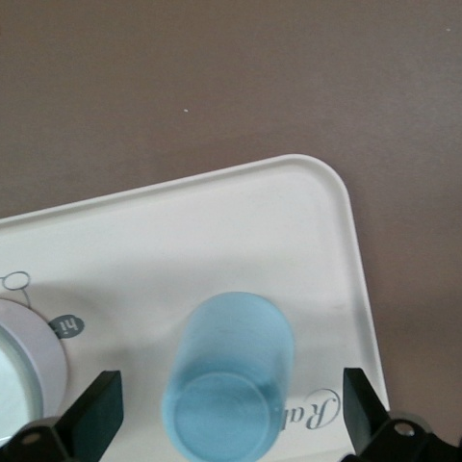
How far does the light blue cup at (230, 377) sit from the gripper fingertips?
1.4 cm

